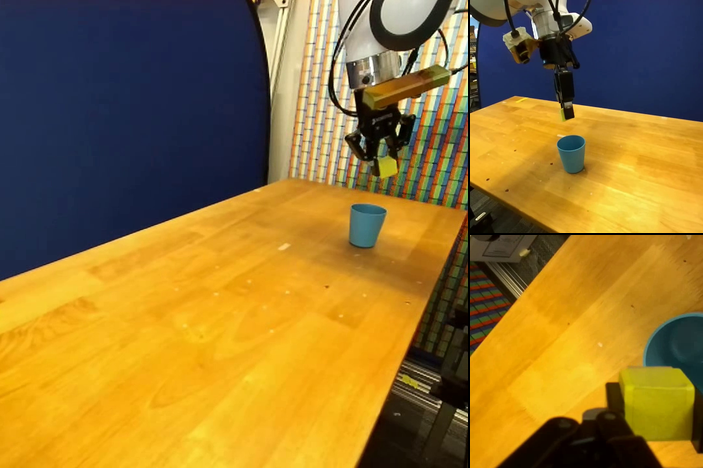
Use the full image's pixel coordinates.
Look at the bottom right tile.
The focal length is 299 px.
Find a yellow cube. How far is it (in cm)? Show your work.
Pixel: (659, 413)
Edges: (623, 403), (693, 403)
Apparent span = 693 - 623 = 70 px
Physical span: about 3.5 cm
Depth = focal length * physical span / apparent span = 299 * 3.5 / 70 = 14.9 cm
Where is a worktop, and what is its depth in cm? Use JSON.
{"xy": [551, 375], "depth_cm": 38.6}
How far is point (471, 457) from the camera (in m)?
0.493
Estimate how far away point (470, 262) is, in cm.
95.8
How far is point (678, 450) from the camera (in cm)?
35.9
